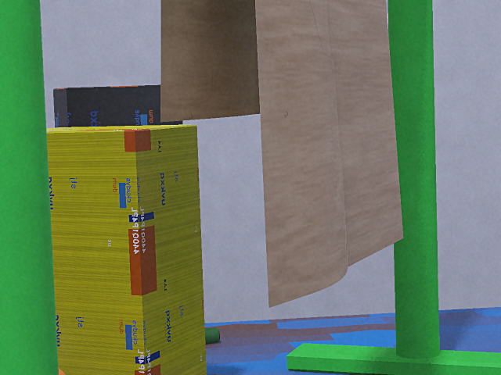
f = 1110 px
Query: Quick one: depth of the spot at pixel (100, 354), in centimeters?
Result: 55.9
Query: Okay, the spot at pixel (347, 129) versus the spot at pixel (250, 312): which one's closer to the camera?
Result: spot at pixel (347, 129)
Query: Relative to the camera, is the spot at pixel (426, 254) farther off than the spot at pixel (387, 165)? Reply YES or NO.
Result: YES
